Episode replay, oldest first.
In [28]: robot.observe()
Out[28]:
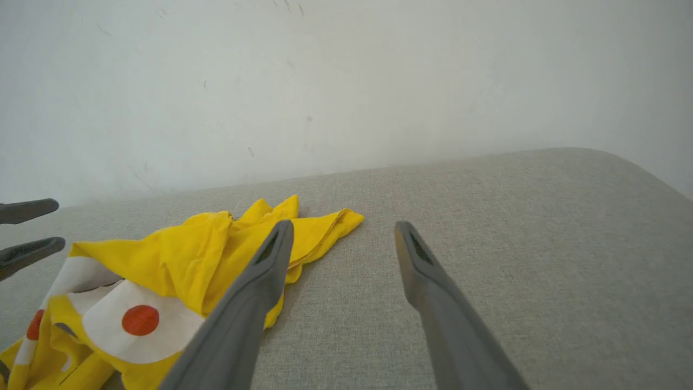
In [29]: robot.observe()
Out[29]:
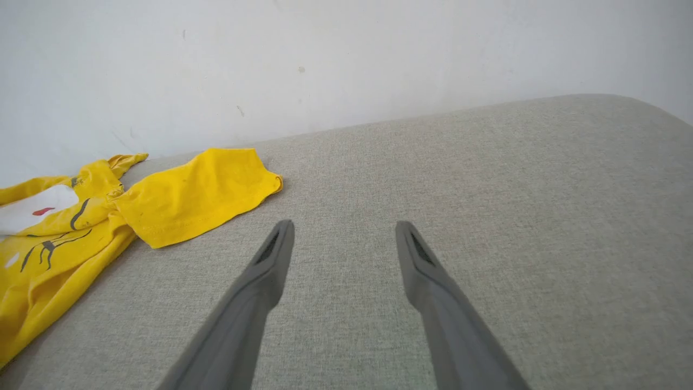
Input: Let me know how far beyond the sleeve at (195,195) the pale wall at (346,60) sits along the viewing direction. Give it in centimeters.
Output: About 15.1 cm
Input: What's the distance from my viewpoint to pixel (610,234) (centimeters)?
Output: About 16.6 cm
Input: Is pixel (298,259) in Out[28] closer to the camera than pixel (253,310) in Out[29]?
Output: Nope
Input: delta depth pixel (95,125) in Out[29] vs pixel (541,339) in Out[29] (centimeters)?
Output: About 36.0 cm
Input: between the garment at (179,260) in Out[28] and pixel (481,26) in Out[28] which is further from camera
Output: Pixel (481,26) in Out[28]
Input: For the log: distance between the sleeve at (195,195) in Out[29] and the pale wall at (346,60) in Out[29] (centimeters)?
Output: About 28.7 cm
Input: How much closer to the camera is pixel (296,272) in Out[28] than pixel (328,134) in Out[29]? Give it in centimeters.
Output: 10.5 cm
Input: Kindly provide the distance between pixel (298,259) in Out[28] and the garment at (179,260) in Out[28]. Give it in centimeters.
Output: About 9.1 cm
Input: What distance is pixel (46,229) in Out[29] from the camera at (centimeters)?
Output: About 26.2 cm
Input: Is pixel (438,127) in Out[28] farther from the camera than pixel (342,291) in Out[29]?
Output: Yep
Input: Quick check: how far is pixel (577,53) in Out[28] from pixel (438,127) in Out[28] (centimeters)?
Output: About 21.1 cm
